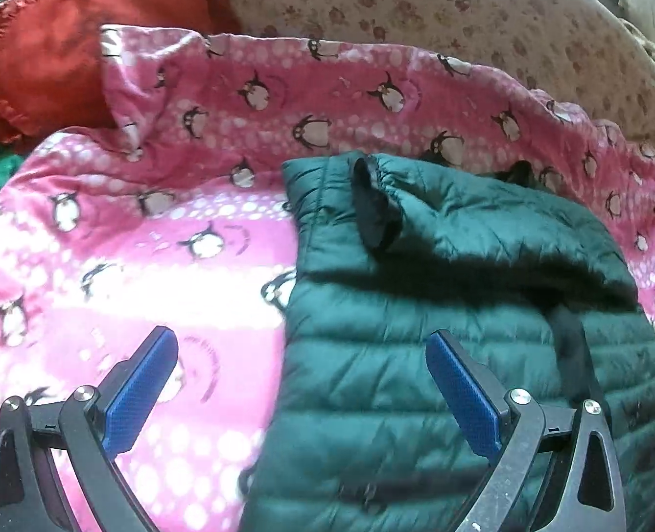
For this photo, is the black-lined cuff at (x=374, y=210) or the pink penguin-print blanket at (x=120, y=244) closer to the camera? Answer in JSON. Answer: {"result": "black-lined cuff"}
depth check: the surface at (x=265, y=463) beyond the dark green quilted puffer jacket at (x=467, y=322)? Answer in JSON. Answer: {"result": false}
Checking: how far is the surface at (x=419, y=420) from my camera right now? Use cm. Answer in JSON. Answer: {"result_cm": 15.1}
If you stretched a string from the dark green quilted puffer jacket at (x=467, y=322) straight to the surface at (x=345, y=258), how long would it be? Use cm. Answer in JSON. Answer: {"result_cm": 10.1}
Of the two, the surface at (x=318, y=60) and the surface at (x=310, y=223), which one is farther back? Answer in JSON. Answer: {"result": "surface at (x=318, y=60)"}
